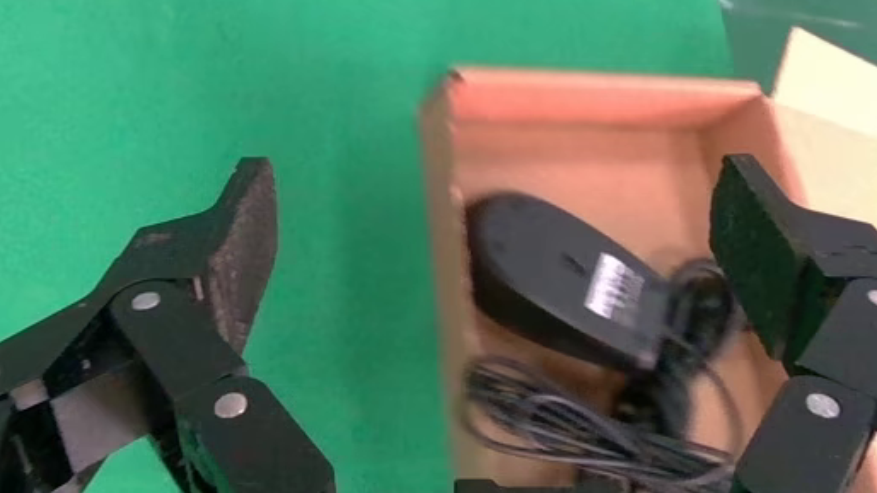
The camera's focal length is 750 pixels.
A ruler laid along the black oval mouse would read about 99 millimeters.
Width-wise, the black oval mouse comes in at 57 millimeters.
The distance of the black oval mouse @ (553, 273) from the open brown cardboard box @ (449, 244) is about 47 millimeters.
